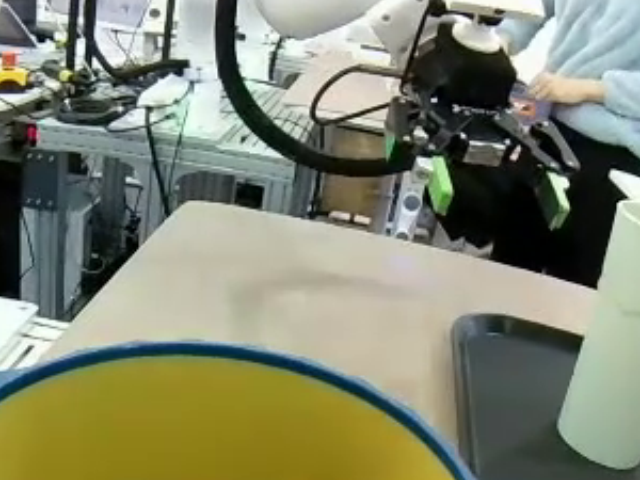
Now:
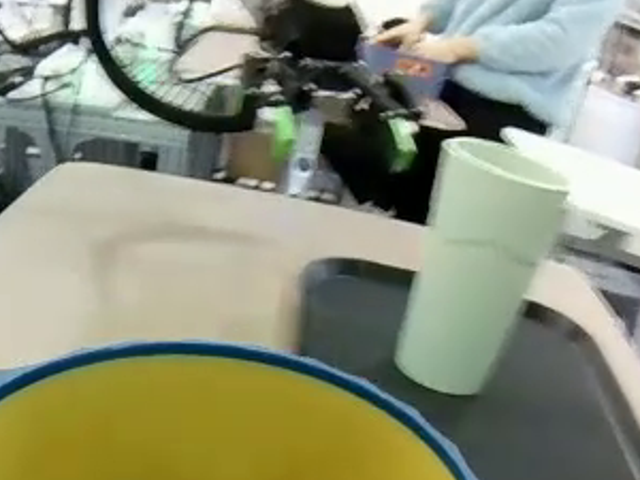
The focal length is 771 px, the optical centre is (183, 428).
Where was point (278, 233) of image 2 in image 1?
[424, 285]
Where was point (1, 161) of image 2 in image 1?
[97, 190]
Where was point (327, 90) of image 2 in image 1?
[479, 140]
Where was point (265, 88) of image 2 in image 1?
[415, 135]
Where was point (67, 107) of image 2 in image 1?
[171, 139]
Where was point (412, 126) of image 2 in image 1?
[564, 182]
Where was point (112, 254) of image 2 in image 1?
[254, 305]
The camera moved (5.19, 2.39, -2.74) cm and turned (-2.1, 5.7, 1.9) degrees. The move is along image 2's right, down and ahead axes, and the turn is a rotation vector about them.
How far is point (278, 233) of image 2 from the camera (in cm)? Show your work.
Match in image 1: (424, 285)
Lens distortion: too large to triangulate
Depth ≈ 70.4 cm
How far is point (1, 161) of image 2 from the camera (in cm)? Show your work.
Match in image 1: (97, 190)
Lens distortion: too large to triangulate
Depth ≈ 195.2 cm
